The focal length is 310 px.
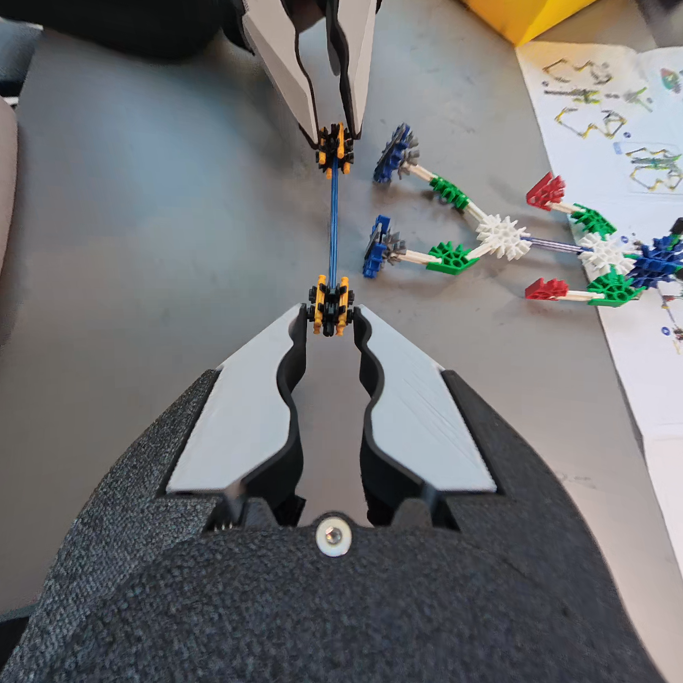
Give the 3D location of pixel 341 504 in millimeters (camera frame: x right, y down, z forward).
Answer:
(0, 88, 165)

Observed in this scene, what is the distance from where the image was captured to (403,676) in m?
0.039

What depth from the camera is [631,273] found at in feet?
0.758

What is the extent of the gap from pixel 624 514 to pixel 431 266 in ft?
0.613

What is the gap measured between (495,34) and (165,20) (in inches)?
11.81

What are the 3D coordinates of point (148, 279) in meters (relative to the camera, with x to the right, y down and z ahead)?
(-0.119, -0.038, 0.185)

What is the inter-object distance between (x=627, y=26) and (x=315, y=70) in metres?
0.360

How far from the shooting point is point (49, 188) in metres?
0.192

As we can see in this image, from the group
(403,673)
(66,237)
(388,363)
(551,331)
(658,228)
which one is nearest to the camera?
(403,673)

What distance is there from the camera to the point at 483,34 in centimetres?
30.1

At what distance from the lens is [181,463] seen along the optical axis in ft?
0.221

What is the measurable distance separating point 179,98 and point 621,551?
0.418 m

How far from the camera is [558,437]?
0.640ft

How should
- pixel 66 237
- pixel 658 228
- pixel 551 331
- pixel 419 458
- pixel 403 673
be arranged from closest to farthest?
pixel 403 673 → pixel 419 458 → pixel 66 237 → pixel 551 331 → pixel 658 228

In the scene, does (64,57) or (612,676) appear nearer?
(612,676)

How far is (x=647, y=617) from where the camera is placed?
0.171m

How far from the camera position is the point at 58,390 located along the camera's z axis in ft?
0.526

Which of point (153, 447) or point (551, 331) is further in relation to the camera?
point (551, 331)

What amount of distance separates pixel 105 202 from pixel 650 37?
1.838 ft

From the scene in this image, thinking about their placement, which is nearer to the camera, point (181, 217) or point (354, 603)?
point (354, 603)

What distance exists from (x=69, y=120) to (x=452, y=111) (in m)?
0.295

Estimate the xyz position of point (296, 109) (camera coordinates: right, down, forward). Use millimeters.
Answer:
(-26, -131, 171)

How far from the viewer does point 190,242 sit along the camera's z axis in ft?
0.644
